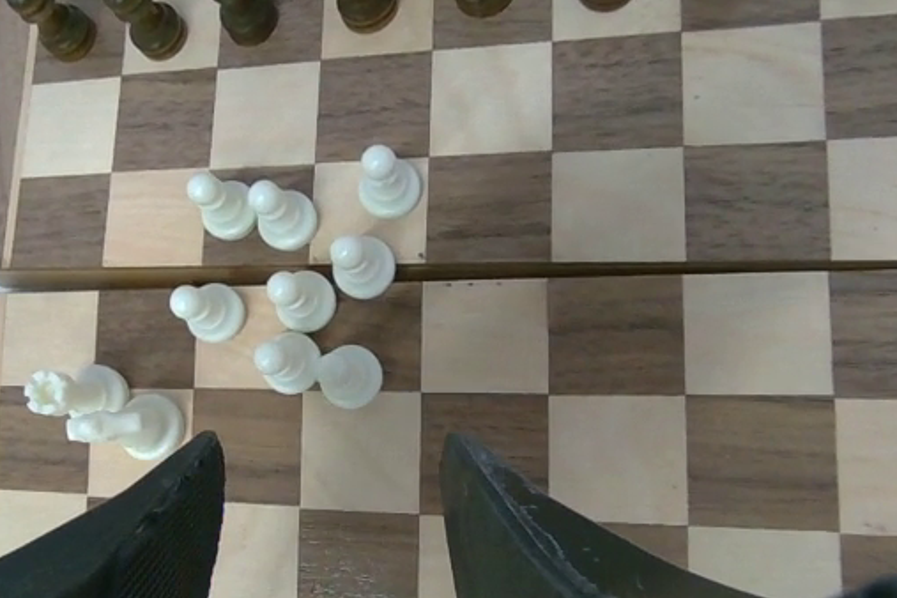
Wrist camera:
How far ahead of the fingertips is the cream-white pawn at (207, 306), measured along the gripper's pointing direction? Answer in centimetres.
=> 4.9 centimetres forward.
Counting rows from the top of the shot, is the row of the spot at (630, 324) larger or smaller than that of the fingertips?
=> The row number is smaller for the spot at (630, 324).
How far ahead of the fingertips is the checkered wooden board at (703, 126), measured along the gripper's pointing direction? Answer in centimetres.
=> 7.7 centimetres forward.
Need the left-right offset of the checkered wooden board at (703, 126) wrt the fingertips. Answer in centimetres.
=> 8.8 centimetres right to line up with the checkered wooden board at (703, 126).
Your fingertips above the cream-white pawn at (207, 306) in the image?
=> No.
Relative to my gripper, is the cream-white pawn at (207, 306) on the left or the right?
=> Pretty sure it's left.
